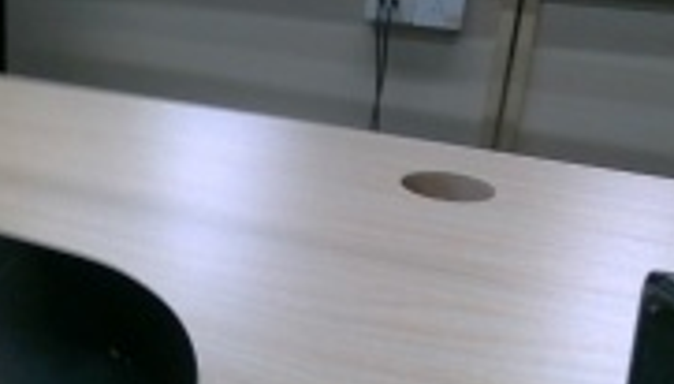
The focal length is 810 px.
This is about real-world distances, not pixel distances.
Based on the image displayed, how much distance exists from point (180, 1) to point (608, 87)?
800mm

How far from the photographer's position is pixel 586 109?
1.450m

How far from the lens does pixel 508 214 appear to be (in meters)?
0.409

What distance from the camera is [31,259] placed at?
9.62 inches

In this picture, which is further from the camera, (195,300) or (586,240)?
(586,240)

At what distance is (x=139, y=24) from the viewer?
1.634m

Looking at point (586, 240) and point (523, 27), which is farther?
point (523, 27)

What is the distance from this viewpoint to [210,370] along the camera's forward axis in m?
0.249

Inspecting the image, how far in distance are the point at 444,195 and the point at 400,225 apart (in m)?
0.054

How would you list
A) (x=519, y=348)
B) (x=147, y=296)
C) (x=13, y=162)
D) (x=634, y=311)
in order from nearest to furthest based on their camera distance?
(x=147, y=296)
(x=519, y=348)
(x=634, y=311)
(x=13, y=162)

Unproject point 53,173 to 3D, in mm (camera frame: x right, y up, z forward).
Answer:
(-148, 10, 412)

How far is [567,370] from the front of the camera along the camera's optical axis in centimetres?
27.2

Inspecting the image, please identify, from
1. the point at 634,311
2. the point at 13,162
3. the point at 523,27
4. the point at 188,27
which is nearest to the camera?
the point at 634,311

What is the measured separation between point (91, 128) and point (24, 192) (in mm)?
122

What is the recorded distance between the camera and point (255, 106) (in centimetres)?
161.6

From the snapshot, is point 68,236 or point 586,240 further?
point 586,240

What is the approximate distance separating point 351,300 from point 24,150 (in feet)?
0.781

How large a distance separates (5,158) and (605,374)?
0.324m

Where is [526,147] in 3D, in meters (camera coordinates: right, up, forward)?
(0.330, 0.076, 1.495)

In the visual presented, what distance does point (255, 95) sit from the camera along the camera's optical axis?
1609 mm

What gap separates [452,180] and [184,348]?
27.4cm

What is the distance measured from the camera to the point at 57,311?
24.5 cm

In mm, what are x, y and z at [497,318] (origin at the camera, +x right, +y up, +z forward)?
(58, -47, 303)
